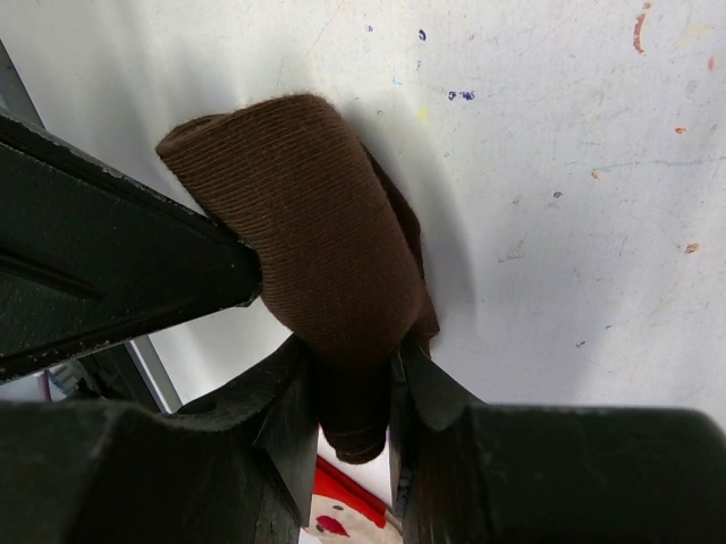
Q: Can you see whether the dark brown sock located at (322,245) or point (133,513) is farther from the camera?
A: the dark brown sock located at (322,245)
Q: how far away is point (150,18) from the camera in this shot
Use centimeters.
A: 13.2 cm
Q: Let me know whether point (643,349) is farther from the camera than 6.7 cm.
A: yes
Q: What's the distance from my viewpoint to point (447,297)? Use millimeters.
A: 140 mm
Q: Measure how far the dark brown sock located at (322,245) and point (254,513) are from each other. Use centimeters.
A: 5.2 cm
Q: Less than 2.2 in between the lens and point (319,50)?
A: no
